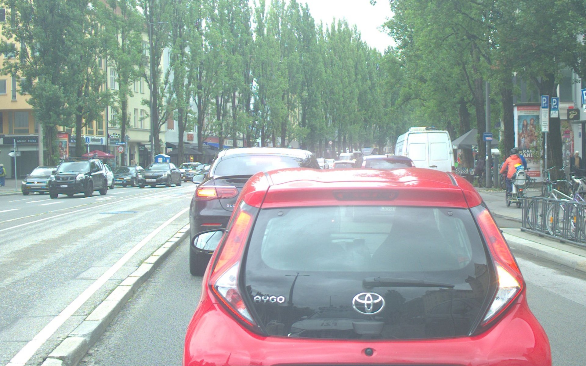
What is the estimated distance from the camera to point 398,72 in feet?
259

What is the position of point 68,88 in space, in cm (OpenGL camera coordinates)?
(-1562, 635, -7340)

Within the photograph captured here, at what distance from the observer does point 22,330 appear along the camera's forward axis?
340 inches

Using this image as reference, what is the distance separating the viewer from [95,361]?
7.84 meters

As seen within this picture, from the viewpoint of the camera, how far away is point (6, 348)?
791cm

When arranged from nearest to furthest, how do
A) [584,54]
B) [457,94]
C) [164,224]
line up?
[164,224]
[584,54]
[457,94]

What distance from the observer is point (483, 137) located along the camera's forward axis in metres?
57.0

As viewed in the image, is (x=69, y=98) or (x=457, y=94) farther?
(x=69, y=98)

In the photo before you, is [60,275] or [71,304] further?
[60,275]

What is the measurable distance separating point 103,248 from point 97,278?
4.12m

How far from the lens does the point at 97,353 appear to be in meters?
8.06

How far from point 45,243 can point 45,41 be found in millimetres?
58600

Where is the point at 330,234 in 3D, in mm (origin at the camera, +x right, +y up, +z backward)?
(214, -296, -5659)

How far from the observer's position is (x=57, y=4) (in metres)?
73.3

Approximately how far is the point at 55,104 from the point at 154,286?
64.6 m

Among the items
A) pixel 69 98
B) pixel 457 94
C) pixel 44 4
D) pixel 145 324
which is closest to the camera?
pixel 145 324

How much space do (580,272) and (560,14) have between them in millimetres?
17452

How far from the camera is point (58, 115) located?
75.0m

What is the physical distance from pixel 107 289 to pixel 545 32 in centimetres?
2380

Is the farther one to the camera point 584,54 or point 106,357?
point 584,54

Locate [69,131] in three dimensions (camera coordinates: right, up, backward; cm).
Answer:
(-1653, 354, -7801)

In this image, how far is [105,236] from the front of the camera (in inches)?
724

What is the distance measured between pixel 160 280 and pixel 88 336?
4.41 m
